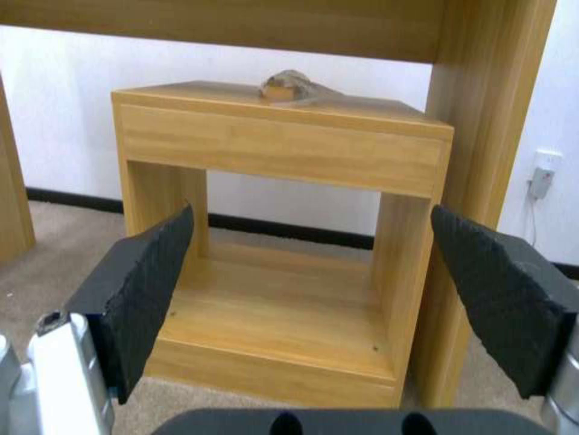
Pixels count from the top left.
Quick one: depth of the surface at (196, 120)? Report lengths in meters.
0.500 meters

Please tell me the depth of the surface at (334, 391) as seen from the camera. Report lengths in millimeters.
636 millimeters

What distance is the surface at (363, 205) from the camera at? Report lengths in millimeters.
1220 millimeters

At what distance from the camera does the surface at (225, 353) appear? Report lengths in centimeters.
64.6 centimeters

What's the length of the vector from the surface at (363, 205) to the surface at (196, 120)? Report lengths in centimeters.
86.1 centimeters

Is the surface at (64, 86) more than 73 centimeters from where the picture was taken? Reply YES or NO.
YES

